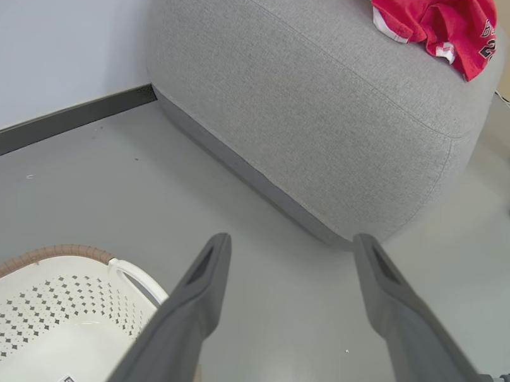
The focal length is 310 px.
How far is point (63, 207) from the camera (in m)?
0.473
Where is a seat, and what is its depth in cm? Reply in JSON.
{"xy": [312, 107], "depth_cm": 41.1}
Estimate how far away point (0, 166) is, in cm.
47.0
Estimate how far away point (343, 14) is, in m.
0.406
